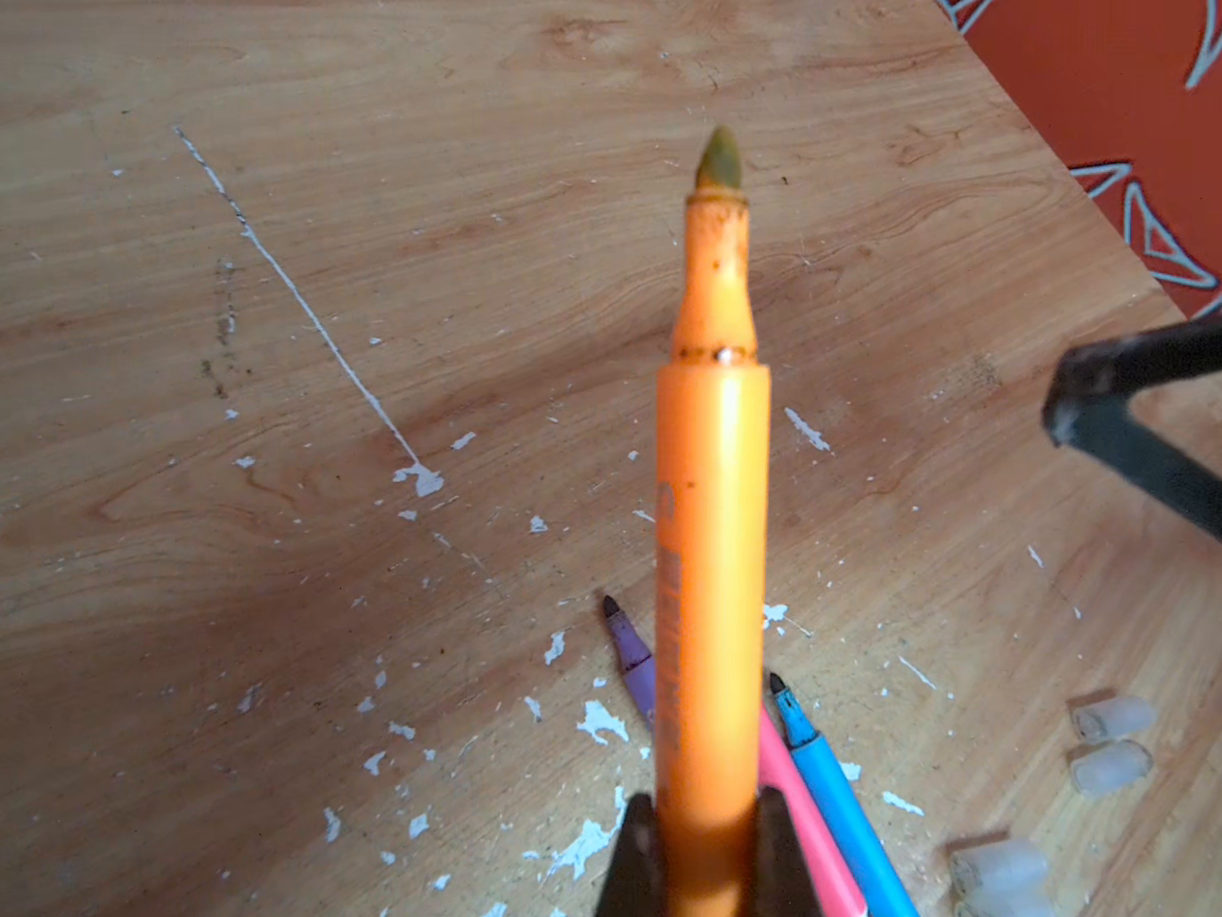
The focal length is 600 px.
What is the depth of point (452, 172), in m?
0.284
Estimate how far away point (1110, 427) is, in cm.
12.1
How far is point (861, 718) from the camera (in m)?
0.250
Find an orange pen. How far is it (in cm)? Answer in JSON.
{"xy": [712, 381], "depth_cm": 7.3}
